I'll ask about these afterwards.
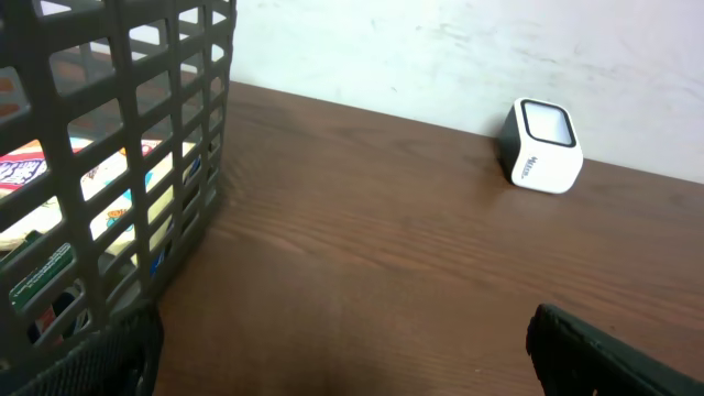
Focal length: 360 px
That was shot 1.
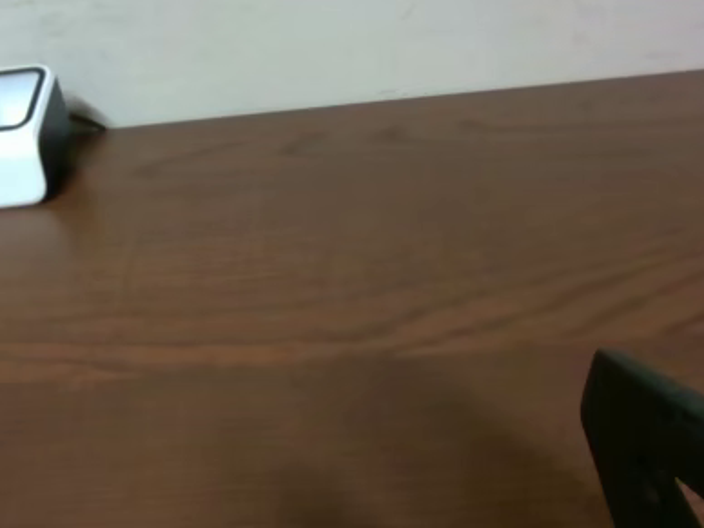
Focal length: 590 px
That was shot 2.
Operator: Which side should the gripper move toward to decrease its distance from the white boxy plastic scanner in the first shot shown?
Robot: Right.
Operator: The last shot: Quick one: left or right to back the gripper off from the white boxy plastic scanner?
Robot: Right.
